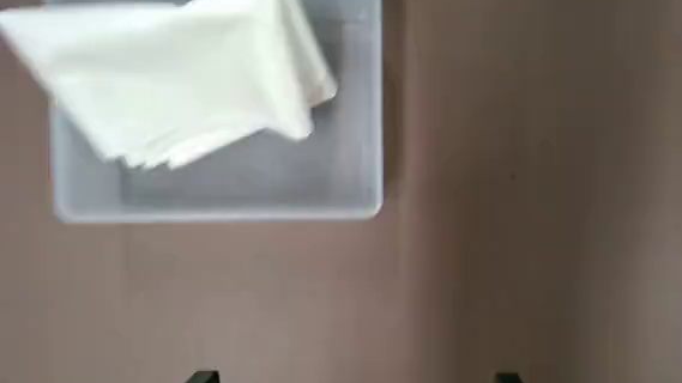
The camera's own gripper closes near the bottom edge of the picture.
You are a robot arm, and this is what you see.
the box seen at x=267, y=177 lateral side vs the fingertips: left
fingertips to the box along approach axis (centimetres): 42.2
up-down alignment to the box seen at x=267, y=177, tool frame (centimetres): up 6.1
